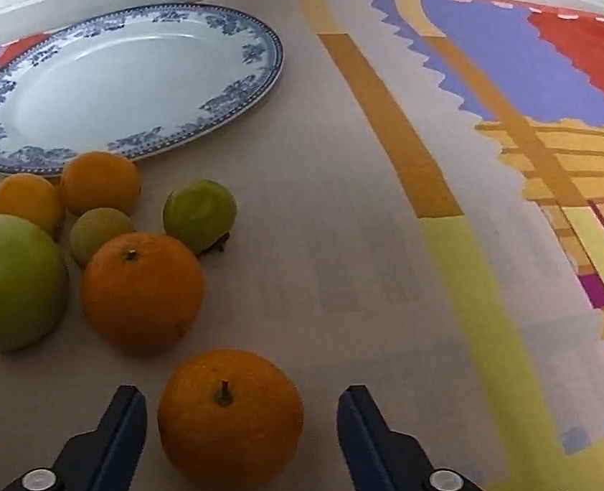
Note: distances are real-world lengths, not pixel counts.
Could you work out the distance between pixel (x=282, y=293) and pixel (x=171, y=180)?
8.2 cm

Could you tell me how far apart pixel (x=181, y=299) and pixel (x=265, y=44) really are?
20.3 cm

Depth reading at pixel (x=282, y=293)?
16.5 cm

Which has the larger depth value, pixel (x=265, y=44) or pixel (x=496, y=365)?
Pixel (x=265, y=44)

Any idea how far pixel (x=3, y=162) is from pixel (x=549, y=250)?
27.8 cm

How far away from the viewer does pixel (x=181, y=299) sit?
13.3 cm

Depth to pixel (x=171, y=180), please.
20.1 cm

